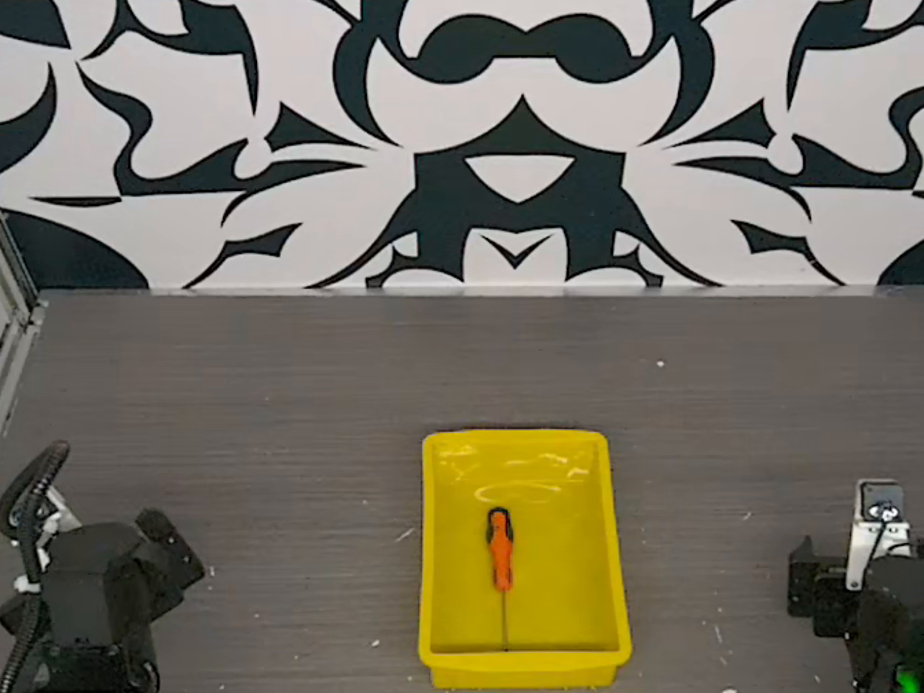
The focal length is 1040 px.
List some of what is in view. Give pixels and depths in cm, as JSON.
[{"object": "orange black screwdriver", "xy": [499, 525], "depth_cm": 100.1}, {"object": "yellow plastic bin", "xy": [565, 629], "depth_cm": 96.7}]
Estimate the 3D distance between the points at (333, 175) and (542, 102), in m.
0.24
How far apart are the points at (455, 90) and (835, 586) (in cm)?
61.2
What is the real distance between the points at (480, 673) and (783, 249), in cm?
64.8
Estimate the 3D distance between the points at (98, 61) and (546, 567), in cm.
67.4
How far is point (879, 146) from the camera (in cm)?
113.1
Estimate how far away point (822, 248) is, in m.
1.24
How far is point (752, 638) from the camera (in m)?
0.96
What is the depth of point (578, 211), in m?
1.19
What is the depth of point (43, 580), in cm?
64.9
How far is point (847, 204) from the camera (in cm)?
119.2
